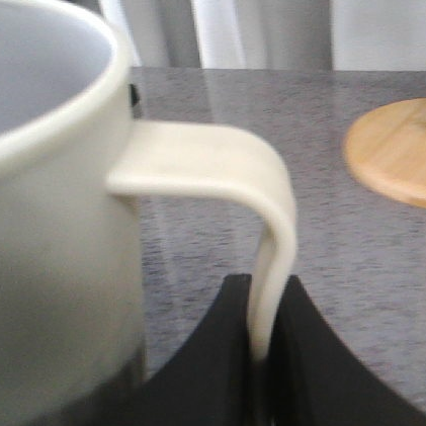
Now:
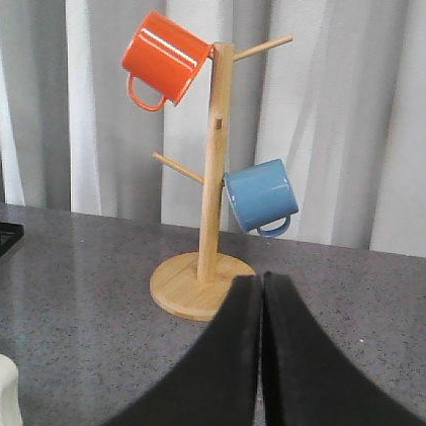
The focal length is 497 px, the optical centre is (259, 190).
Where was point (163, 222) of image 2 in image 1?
[339, 67]
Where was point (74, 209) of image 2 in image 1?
[205, 65]
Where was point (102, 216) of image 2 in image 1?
[246, 68]
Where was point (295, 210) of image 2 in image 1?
out of view
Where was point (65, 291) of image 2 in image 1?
hidden
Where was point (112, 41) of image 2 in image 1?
out of view
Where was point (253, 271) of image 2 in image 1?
out of view
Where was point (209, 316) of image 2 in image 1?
out of view
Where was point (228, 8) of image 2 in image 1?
out of view
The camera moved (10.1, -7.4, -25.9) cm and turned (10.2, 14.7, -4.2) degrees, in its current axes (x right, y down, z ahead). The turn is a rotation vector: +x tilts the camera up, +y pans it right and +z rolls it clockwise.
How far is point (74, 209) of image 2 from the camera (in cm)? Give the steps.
In image 1: (205, 65)
Lens distortion: small
Corrected for the turn = (205, 65) rotated by (-10.2, -14.7, 4.2) degrees = (79, 143)
Parallax in y = 143 - 209 = -66 px
Pixels from centre = 143 - 190 = -47 px
Depth = (focal length * move down - pixels from centre * move ahead) / parallax = (497 * (-7.4) - (-47) * (-25.9)) / (-66) = (-3677.8 - 1217.3) / (-66) = -4895.1 / (-66) = 74.2 cm
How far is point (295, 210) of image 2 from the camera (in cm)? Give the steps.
In image 1: out of view, so can't triangulate
Depth by eye ≈ 55.6 cm
